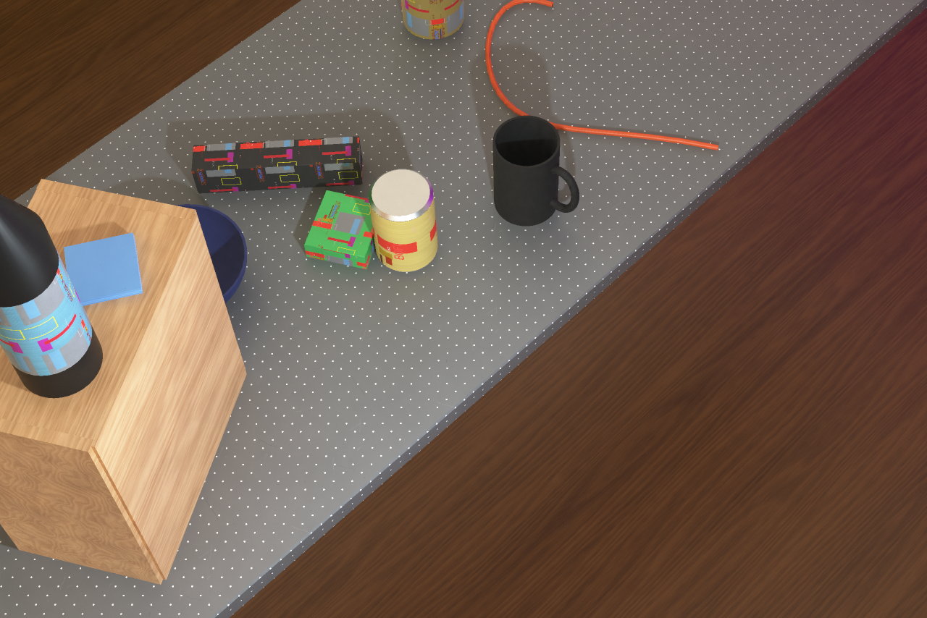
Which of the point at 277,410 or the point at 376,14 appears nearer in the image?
the point at 277,410

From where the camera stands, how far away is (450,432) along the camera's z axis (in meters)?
2.658

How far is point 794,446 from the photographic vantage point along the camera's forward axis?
2.621 meters

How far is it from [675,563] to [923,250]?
835 millimetres

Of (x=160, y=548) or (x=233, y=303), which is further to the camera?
(x=233, y=303)

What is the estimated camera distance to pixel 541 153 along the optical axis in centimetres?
174.3

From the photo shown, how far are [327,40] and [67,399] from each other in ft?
2.579

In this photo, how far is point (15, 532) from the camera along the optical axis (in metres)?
1.500

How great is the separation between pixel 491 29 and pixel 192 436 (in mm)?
716

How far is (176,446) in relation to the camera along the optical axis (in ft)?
4.823

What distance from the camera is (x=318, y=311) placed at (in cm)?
169.5

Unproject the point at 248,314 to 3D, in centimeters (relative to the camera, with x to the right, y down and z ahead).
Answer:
(-25.0, 0.6, 169.6)

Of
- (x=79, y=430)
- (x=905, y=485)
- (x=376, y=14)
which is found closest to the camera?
(x=79, y=430)

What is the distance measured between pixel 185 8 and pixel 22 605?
2002mm

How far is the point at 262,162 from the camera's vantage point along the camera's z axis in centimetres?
175.7

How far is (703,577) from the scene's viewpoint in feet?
8.178

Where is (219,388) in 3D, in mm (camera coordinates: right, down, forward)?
(-262, 86, 1568)
